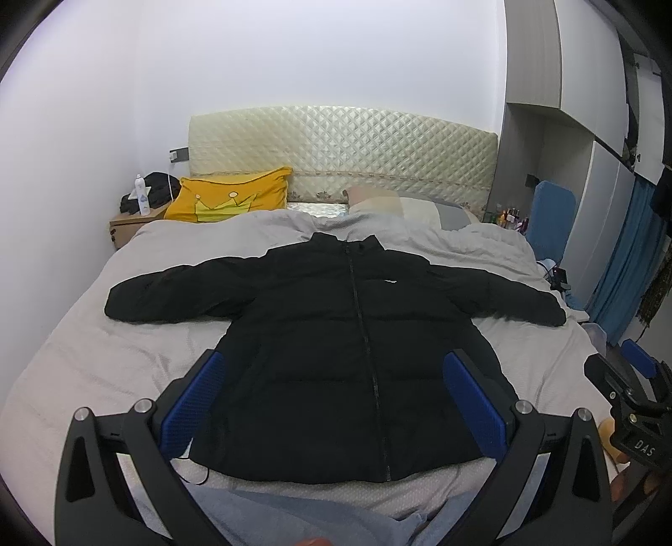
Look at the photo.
Question: Distance from camera: which is greater, pixel x=452, y=134 or the black puffer jacket near x=357, y=349?
Answer: pixel x=452, y=134

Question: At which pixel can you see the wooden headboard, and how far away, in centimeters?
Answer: not in frame

Question: Find the quilted headboard. Give the pixel, then the depth in centimeters.
Answer: x=345, y=151, 117 centimeters

Question: Has pixel x=324, y=82 got more than 180 centimeters of space between it and the camera? Write 1 for yes and 0 for no.
Answer: 0

